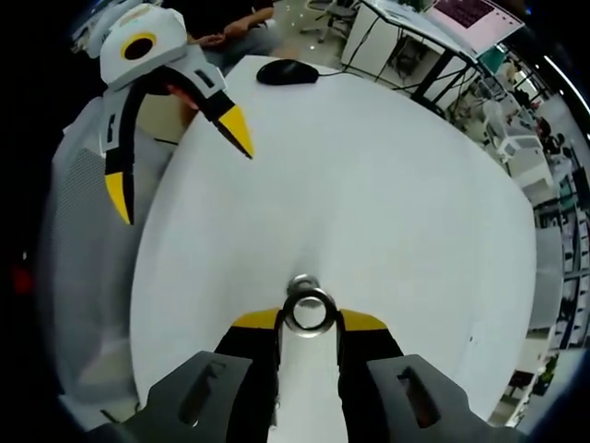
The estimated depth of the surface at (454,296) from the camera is 23.7 cm.
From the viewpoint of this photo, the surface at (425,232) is 25.0 cm away.
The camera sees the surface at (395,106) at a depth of 30.2 cm.
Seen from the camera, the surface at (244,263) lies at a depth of 21.1 cm.
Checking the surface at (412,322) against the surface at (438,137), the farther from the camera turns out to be the surface at (438,137).
